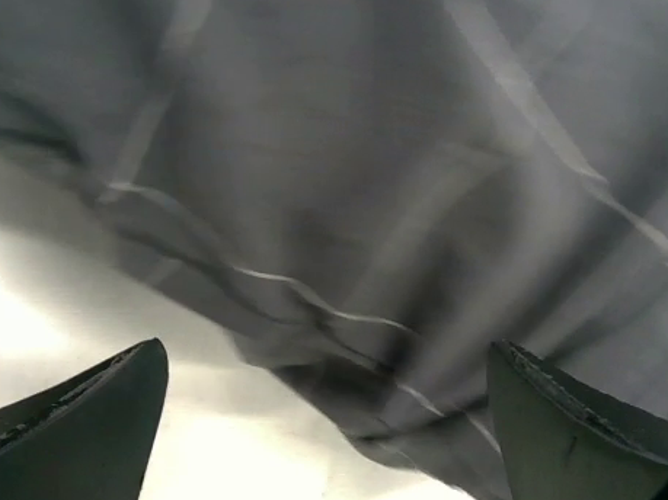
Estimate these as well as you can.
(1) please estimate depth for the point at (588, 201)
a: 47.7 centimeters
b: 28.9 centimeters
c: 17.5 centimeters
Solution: c
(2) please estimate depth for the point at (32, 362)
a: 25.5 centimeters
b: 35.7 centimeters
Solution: a
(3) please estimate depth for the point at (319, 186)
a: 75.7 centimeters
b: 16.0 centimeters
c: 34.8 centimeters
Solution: b
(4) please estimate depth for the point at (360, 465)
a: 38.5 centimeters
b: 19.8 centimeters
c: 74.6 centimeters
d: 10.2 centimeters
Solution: a
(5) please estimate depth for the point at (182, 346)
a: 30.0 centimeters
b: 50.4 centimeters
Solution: a
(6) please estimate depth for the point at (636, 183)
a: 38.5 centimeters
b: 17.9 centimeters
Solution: b
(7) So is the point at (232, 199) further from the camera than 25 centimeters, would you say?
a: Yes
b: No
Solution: b
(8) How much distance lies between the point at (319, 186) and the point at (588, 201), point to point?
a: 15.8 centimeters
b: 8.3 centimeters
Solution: b
